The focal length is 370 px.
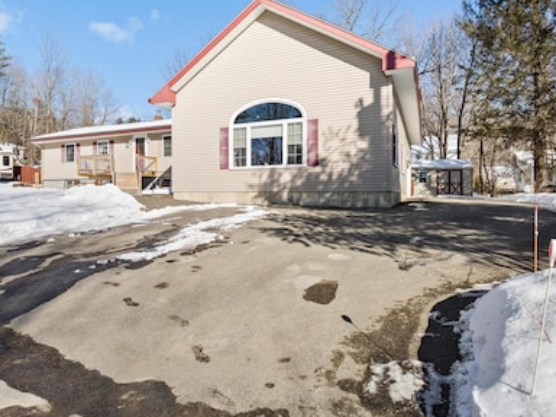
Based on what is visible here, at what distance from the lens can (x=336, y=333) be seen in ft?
10.7

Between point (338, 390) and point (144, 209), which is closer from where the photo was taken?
point (338, 390)

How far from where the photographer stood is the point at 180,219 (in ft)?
28.6

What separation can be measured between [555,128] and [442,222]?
16.3 metres

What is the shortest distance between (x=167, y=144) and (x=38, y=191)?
21.9 feet

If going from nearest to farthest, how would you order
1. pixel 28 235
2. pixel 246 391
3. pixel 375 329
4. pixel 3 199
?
pixel 246 391, pixel 375 329, pixel 28 235, pixel 3 199

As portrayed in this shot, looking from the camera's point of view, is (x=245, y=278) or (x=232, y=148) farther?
(x=232, y=148)

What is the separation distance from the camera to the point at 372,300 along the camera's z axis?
389 cm

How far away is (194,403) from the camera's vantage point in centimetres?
236

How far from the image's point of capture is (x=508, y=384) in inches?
90.1

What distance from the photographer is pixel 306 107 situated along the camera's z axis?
36.3 feet

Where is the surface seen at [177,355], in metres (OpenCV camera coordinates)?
(-0.81, 1.17, 2.92)

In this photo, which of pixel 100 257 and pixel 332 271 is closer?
pixel 332 271

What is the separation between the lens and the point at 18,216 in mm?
7757

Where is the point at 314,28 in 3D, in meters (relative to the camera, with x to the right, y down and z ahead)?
(0.99, -5.14, 10.77)

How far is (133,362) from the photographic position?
280cm

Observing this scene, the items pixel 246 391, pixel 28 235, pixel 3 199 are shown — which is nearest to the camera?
pixel 246 391

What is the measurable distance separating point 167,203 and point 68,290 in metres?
7.69

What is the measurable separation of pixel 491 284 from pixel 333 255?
6.09 ft

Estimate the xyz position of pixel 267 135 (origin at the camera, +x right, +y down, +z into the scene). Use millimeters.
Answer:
(-397, -2268, 11580)

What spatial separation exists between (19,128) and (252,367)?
1544 inches

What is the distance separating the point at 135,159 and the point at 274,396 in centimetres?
1756

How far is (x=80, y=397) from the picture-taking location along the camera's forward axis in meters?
2.35
